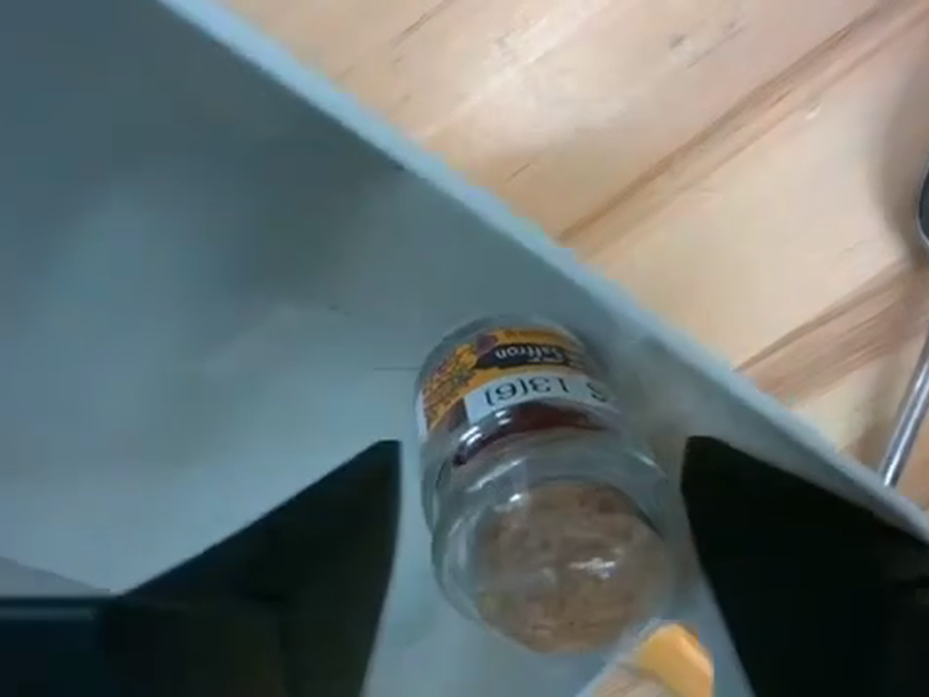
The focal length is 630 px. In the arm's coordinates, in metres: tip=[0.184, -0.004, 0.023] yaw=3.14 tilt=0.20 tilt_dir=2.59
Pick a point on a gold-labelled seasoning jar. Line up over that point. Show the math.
Gold-labelled seasoning jar: pixel (548, 496)
Where the gripper would land: (545, 463)
Error right in the picture ≈ -0.004 m
Error up in the picture ≈ 0.009 m (measured parallel to the ground, though from here the point appears below the landing spot)
Picture right, in the arm's axes = (cos(yaw), sin(yaw)) = (cos(3.14), sin(3.14)) = (-1.000, 0.002)
Picture up, in the arm's axes = (-sin(yaw), cos(yaw)) = (-0.002, -1.000)
Move = error right · picture right + error up · picture up = -0.004 · (-1.000, 0.002) + 0.009 · (-0.002, -1.000) = (0.004, -0.009) m
New position = tip + move = (0.184, -0.004) + (0.004, -0.009) = (0.188, -0.013) m
Length of the move = √(0.004² + (-0.009)²) = 0.010 m
Lined up before the move (within 0.02 m)? 0.010 < 0.02, so yes
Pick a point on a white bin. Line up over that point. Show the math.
White bin: pixel (179, 260)
Where the gripper would land: (545, 463)
Error right in the picture ≈ -0.064 m
Error up in the picture ≈ 0.029 m
Picture right, in the arm's axes = (cos(yaw), sin(yaw)) = (cos(3.14), sin(3.14)) = (-1.000, 0.002)
Picture up, in the arm's axes = (-sin(yaw), cos(yaw)) = (-0.002, -1.000)
Move = error right · picture right + error up · picture up = -0.064 · (-1.000, 0.002) + 0.029 · (-0.002, -1.000) = (0.064, -0.029) m
New position = tip + move = (0.184, -0.004) + (0.064, -0.029) = (0.248, -0.033) m
Length of the move = √(0.064² + (-0.029)²) = 0.070 m
Lined up before the move (within 0.02 m)? 0.070 ≥ 0.02, so no
